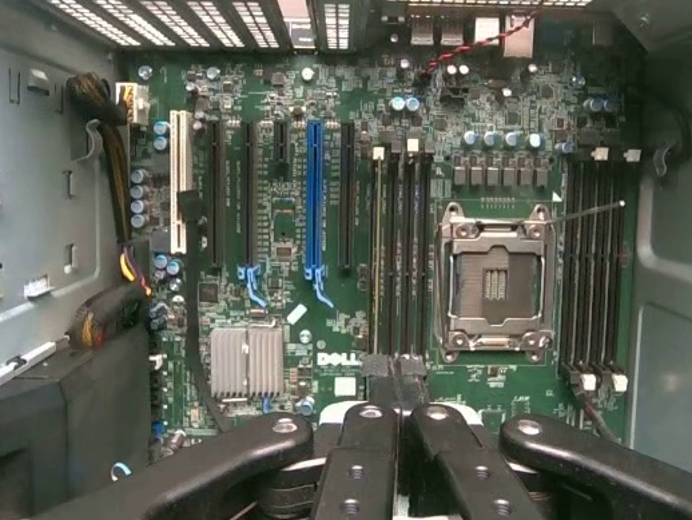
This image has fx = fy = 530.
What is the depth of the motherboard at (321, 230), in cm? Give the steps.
Real span ≈ 31.5 cm
Edges: (140, 235), (633, 224)
Span in pixels = √((633 − 140)² + (235 − 224)²) = 493 px
Depth = focal length × real span ÷ span in pixels = 530 × 31.5 ÷ 493 = 33.9 cm
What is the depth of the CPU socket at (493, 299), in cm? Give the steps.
Real span ≈ 8.3 cm
Edges: (492, 349), (496, 220)
Span in pixels = √((496 − 492)² + (349 − 220)²) = 129 px
Depth = focal length × real span ÷ span in pixels = 530 × 8.3 ÷ 129 = 34.1 cm
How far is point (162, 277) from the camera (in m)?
0.322
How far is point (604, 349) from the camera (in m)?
0.341
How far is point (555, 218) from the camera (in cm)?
33.6
